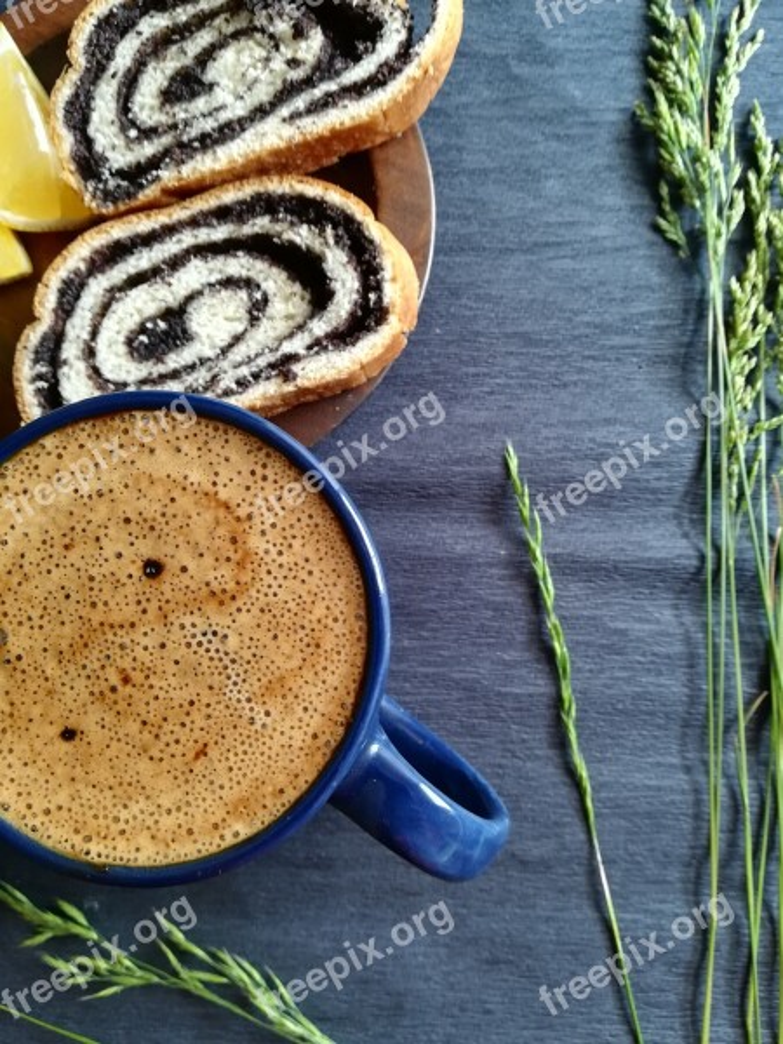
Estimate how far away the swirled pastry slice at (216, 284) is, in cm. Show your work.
Edges: (32, 302), (420, 294)
Real size ≈ 8.4 cm
Apparent size = √((420 - 32)² + (302 - 294)²) = 388 px
Focal length ≈ 1000 px
Depth = focal length · real size / apparent size = 1000 · 8.4 / 388 = 21.6 cm
